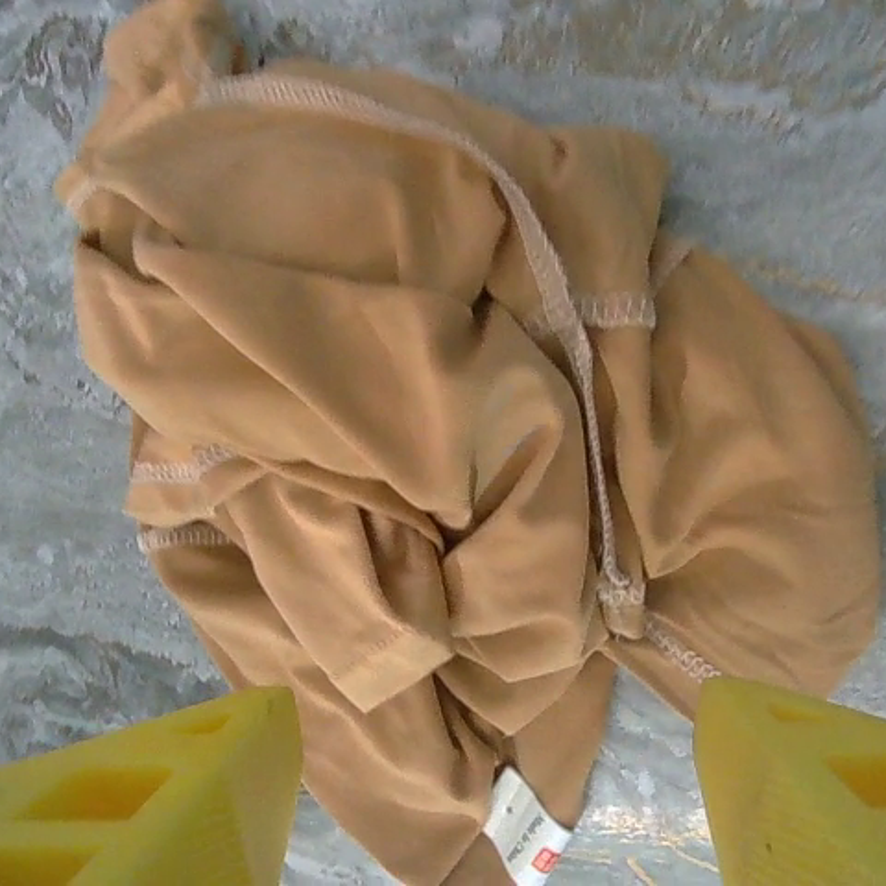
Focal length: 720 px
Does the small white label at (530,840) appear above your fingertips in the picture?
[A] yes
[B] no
B
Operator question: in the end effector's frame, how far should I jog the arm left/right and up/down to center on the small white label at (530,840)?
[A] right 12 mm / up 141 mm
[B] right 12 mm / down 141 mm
B
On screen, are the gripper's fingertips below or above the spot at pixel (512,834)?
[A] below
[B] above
B
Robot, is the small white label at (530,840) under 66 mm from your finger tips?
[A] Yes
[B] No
B
